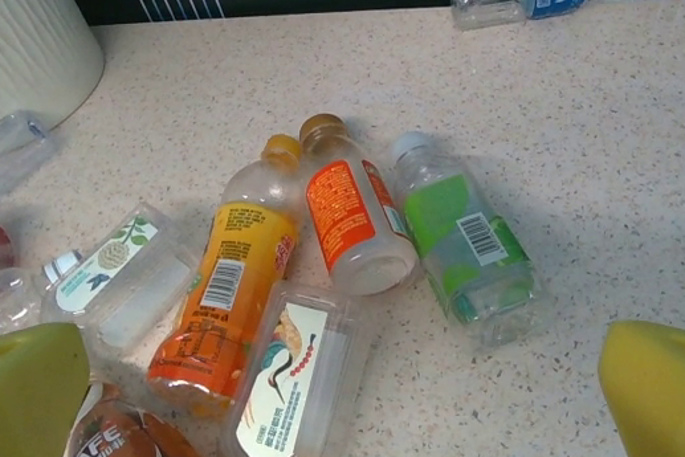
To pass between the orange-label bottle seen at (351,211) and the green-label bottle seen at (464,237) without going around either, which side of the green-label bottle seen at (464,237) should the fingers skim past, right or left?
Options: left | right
left
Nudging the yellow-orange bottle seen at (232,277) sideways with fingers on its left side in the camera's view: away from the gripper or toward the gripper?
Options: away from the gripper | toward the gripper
toward the gripper
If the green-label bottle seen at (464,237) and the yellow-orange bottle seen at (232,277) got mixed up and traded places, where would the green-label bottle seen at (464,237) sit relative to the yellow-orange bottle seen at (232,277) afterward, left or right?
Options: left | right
left
